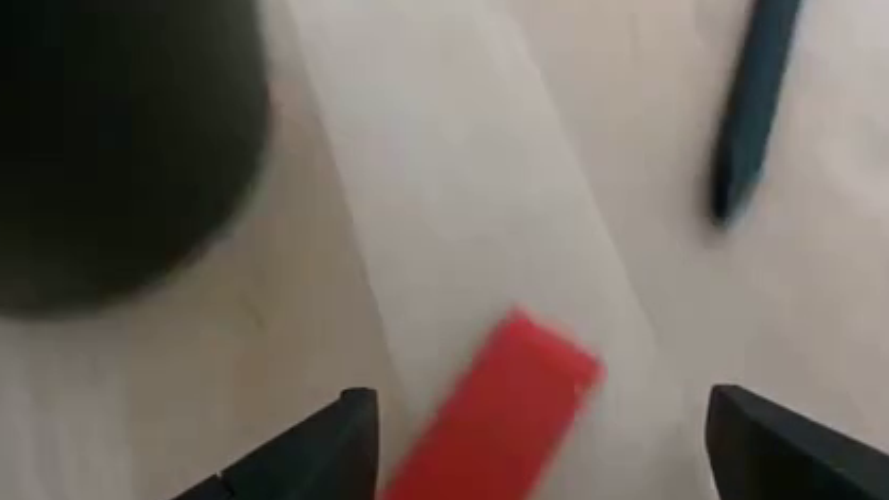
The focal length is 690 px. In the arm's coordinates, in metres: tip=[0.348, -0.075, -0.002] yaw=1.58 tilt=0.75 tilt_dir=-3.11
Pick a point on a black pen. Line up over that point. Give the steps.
Black pen: at (760, 69)
Where the gripper would land: (539, 422)
Gap right in the picture ~ 0.047 m
Gap up in the picture ~ 0.071 m
Picture right, in the arm's axes = (cos(yaw), sin(yaw)) = (cos(1.58), sin(1.58)) = (-0.009, 1.000)
Picture up, in the arm's axes = (-sin(yaw), cos(yaw)) = (-1.000, -0.009)
Move = gap right * picture right + gap up * picture up = 0.047 * (-0.009, 1.000) + 0.071 * (-1.000, -0.009) = (-0.071, 0.046) m
Goal = tip + move = (0.348, -0.075) + (-0.071, 0.046) = (0.277, -0.029) m
Length of the move = sqrt((-0.071)**2 + 0.046**2) = 0.085 m
Lined up already (within 0.02 m)? 0.085 >= 0.02, so no
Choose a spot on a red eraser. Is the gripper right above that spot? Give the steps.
Red eraser: at (483, 458)
Where the gripper would land: (539, 422)
Gap right in the picture ~ -0.009 m
Gap up in the picture ~ -0.006 m
Picture right, in the arm's axes = (cos(yaw), sin(yaw)) = (cos(1.58), sin(1.58)) = (-0.009, 1.000)
Picture up, in the arm's axes = (-sin(yaw), cos(yaw)) = (-1.000, -0.009)
Move = gap right * picture right + gap up * picture up = -0.009 * (-0.009, 1.000) + (-0.006) * (-1.000, -0.009) = (0.006, -0.009) m
Goal = tip + move = (0.348, -0.075) + (0.006, -0.009) = (0.354, -0.084) m
Length of the move = sqrt(0.006**2 + (-0.009)**2) = 0.011 m
Lined up (within 0.02 m)? 0.011 < 0.02, so yes
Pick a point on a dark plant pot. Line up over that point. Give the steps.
Dark plant pot: at (5, 103)
Where the gripper would land: (539, 422)
Gap right in the picture ~ -0.061 m
Gap up in the picture ~ 0.024 m
Picture right, in the arm's axes = (cos(yaw), sin(yaw)) = (cos(1.58), sin(1.58)) = (-0.009, 1.000)
Picture up, in the arm's axes = (-sin(yaw), cos(yaw)) = (-1.000, -0.009)
Move = gap right * picture right + gap up * picture up = -0.061 * (-0.009, 1.000) + 0.024 * (-1.000, -0.009) = (-0.023, -0.061) m
Goal = tip + move = (0.348, -0.075) + (-0.023, -0.061) = (0.325, -0.136) m
Length of the move = sqrt((-0.023)**2 + (-0.061)**2) = 0.065 m
Lined up already (within 0.02 m)? 0.065 >= 0.02, so no
